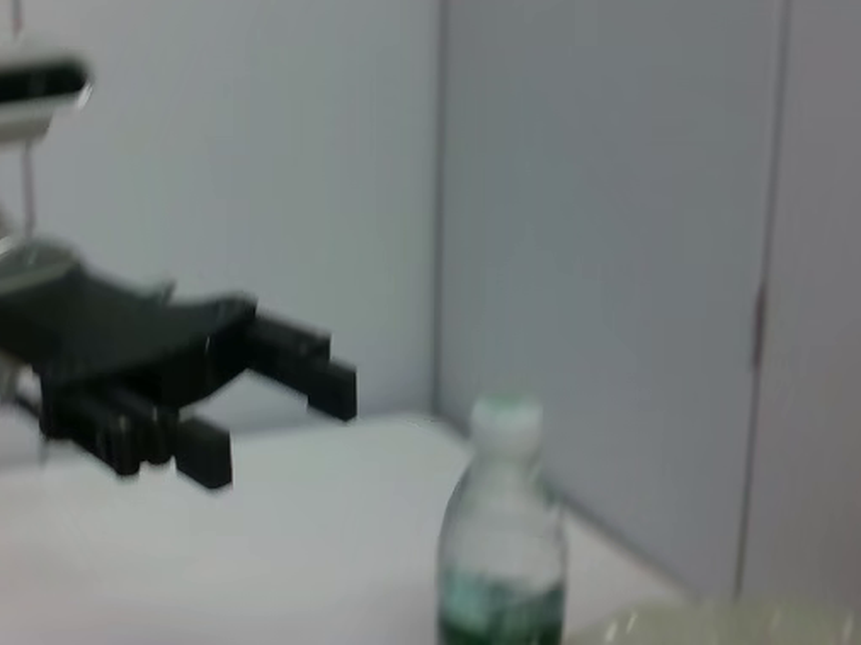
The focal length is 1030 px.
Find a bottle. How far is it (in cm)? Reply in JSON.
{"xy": [501, 542], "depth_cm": 45.2}
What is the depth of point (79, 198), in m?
0.80
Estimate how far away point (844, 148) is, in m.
0.51
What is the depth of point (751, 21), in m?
0.56
